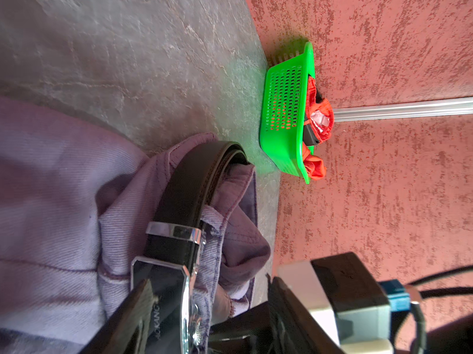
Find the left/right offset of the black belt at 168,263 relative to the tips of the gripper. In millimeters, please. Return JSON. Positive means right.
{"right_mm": -27}
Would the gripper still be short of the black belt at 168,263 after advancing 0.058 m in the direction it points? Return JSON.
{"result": false}
